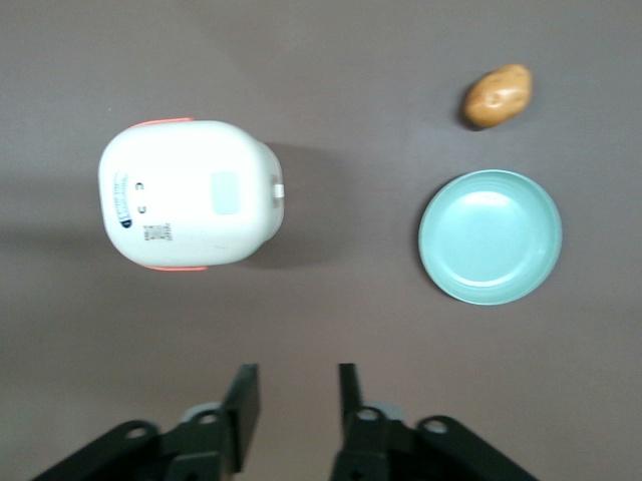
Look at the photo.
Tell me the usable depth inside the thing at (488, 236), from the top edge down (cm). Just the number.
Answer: 1.4
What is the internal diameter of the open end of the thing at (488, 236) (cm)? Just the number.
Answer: 18.5
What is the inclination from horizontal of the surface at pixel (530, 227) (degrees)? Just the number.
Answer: 13
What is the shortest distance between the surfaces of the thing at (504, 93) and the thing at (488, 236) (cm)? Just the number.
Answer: 6.0
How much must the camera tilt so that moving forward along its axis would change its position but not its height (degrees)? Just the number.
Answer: 81
